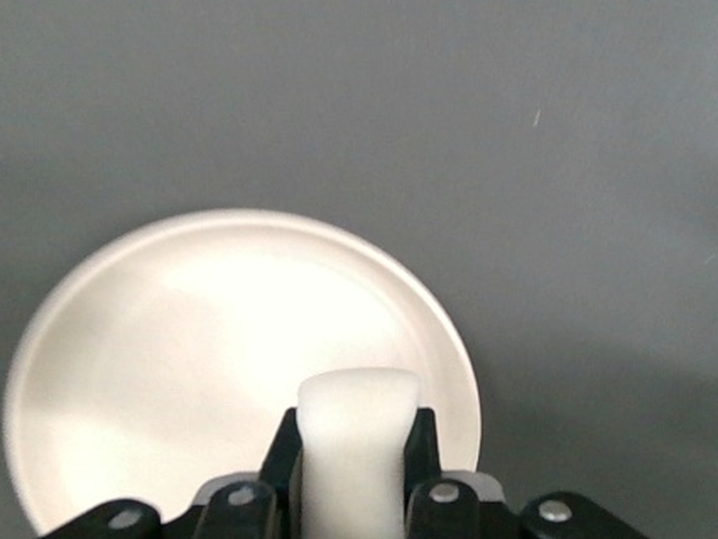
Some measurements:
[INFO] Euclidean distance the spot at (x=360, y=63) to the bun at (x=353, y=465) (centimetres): 18
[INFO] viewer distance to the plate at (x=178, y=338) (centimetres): 30
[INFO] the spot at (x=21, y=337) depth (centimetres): 30
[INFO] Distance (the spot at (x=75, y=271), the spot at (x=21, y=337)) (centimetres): 4
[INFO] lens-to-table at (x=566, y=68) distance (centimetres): 27
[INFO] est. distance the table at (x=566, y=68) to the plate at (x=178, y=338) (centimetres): 21
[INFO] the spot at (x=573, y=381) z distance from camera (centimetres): 31
